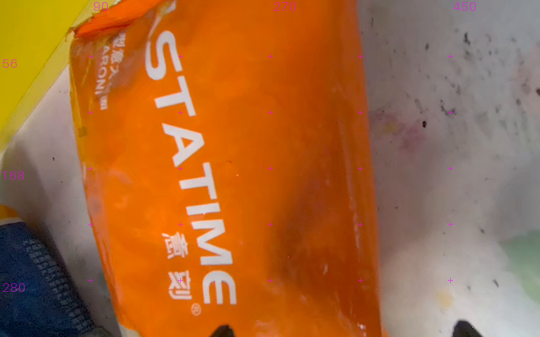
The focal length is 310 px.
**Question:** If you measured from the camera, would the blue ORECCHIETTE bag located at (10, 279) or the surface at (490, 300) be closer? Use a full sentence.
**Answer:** Looking at the blue ORECCHIETTE bag located at (10, 279) and the surface at (490, 300), what sits nearer the lens is the surface at (490, 300).

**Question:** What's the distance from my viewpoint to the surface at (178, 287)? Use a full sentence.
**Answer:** The range from the camera to the surface at (178, 287) is 148 mm.

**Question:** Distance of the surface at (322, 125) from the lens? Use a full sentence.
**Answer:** From the lens, the surface at (322, 125) is about 97 mm away.

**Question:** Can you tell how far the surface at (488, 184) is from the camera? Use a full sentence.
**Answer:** Along the camera's viewing axis, the surface at (488, 184) is 102 mm out.

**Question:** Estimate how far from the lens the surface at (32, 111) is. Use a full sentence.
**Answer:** The surface at (32, 111) lies at roughly 315 mm from the camera.

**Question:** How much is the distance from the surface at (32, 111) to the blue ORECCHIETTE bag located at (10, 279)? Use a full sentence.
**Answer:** Measured point to point, the surface at (32, 111) and the blue ORECCHIETTE bag located at (10, 279) are 129 mm apart.

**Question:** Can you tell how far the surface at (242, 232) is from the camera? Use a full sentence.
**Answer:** Seen from the camera, the surface at (242, 232) lies at a depth of 118 mm.

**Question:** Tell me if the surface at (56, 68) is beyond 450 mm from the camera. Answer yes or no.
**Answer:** No

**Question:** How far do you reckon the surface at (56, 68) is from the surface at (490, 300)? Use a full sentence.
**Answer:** The 3D distance between the surface at (56, 68) and the surface at (490, 300) comes to 318 mm.

